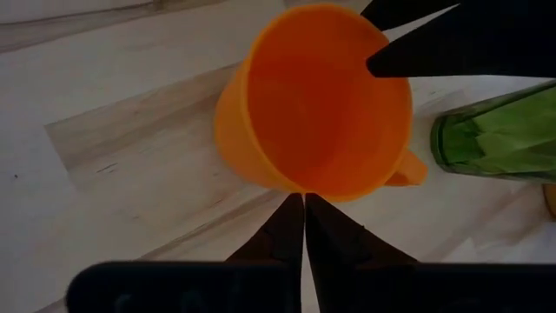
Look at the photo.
- Which side of the green tumbler @ column 493, row 136, left or right, should a spoon go if it must sit between the green tumbler @ column 493, row 136 and the small orange mug @ column 314, row 121 in the picture?
- Left.
- If the photo were rotated 180 degrees, which side of the green tumbler @ column 493, row 136 would the small orange mug @ column 314, row 121 be on, left or right?
- Right.
